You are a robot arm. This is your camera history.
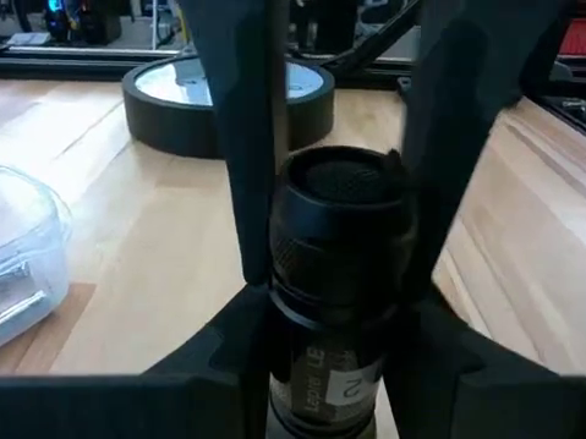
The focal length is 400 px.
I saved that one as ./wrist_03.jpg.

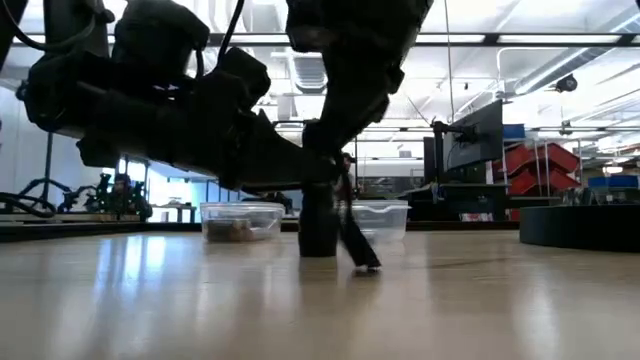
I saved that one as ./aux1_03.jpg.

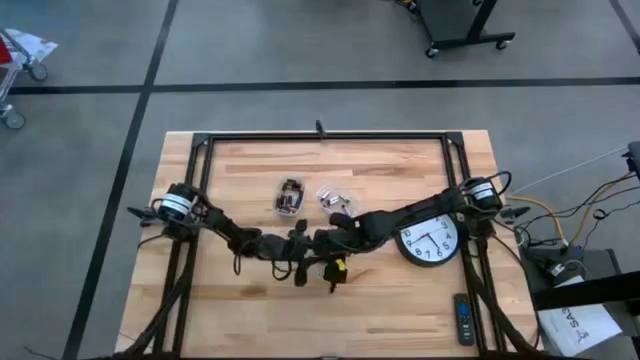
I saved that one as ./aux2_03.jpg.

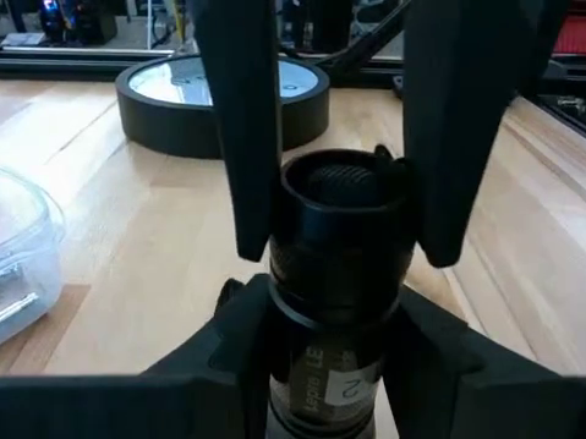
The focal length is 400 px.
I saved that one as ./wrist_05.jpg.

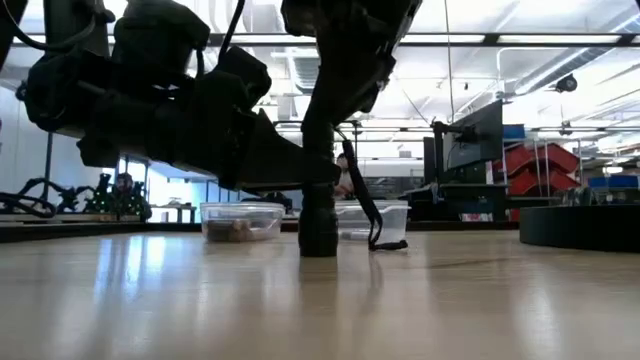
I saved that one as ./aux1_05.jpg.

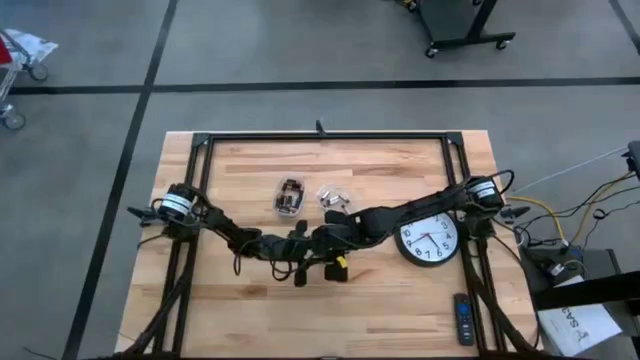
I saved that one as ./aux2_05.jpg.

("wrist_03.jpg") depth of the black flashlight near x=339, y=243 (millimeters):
68
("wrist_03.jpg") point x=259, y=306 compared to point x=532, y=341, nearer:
point x=259, y=306
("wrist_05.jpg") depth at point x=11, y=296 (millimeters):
179
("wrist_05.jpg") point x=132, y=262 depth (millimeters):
211
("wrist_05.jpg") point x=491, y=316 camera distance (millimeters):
190
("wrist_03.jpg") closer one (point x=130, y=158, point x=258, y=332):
point x=258, y=332
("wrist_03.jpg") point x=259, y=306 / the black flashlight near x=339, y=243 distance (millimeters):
26
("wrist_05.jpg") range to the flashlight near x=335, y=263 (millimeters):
69
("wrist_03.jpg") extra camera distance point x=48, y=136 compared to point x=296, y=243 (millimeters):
267
